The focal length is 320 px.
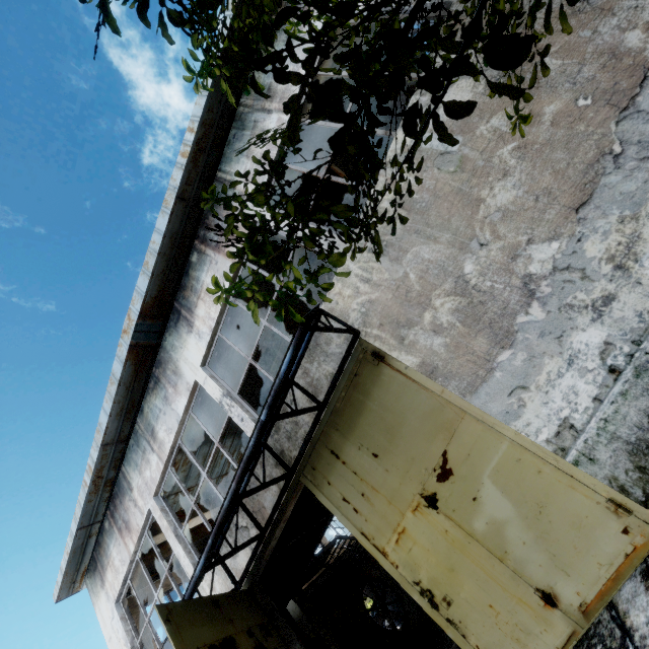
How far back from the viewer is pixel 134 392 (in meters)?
9.32

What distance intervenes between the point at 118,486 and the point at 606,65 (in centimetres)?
1397

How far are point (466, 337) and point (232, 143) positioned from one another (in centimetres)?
692

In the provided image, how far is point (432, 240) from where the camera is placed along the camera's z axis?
15.7 feet

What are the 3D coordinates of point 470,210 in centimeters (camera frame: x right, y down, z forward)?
(202, -158, 450)

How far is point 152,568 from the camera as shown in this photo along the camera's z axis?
38.7 feet

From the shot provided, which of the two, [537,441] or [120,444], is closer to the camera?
[537,441]

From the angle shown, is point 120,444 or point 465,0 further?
point 120,444

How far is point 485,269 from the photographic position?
14.3ft

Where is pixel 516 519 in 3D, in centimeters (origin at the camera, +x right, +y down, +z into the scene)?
(234, 237, 395)

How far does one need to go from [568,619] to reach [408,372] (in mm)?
3194

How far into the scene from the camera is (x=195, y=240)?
8383mm

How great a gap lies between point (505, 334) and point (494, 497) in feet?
6.78

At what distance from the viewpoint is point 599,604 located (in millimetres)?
3465

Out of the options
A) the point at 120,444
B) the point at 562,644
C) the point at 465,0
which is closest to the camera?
the point at 465,0

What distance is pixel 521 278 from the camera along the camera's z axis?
4.09 metres

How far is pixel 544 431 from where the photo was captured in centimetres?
387

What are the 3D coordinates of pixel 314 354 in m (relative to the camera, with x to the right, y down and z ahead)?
(-0.18, 0.55, 5.91)

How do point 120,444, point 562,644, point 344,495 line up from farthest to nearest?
point 120,444, point 344,495, point 562,644

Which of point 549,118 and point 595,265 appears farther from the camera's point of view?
point 549,118

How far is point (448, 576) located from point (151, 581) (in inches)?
343

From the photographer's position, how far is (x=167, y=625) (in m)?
4.19

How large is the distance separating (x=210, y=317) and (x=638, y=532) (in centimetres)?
780
